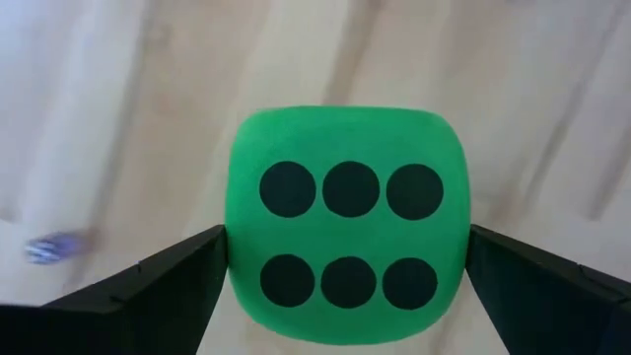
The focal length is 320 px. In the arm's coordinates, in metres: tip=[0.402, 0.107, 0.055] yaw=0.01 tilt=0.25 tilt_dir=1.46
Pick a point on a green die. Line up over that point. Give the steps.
Green die: at (347, 198)
Spot straight below the gripper: (347, 236)
Offset right in the picture ≈ -0.002 m
Offset up in the picture ≈ 0.015 m
Picture right, in the arm's axes = (cos(yaw), sin(yaw)) = (cos(0.01), sin(0.01)) = (1.000, 0.010)
Picture up, in the arm's axes = (-sin(yaw), cos(yaw)) = (-0.010, 1.000)
Move = offset right × picture right + offset up × picture up = -0.002 × (1.000, 0.010) + 0.015 × (-0.010, 1.000) = (-0.002, 0.015) m
New position = tip + move = (0.402, 0.107) + (-0.002, 0.015) = (0.400, 0.122) m
Length of the move = √((-0.002)² + 0.015²) = 0.015 m
Already lined up (within 0.02 m)? 0.015 < 0.02, so yes
